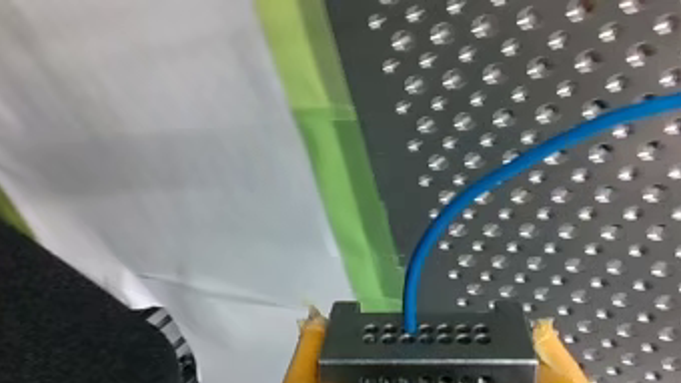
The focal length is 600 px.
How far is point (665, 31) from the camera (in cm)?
22.1
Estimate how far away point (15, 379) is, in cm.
51.0
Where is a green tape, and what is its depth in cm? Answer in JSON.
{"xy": [295, 25], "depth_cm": 28.9}
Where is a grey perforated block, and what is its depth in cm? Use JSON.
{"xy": [655, 241], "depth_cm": 27.3}
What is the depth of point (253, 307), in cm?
47.8
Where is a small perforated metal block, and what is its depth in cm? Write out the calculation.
Position in the image: (467, 361)
Edge pixels: (321, 353), (533, 353)
Size in the image = 533 - 321 = 212 px
Physical size ≈ 4.0 cm
Distance = focal length × physical size / size in the image = 600 × 4.0 / 212 = 11.3 cm
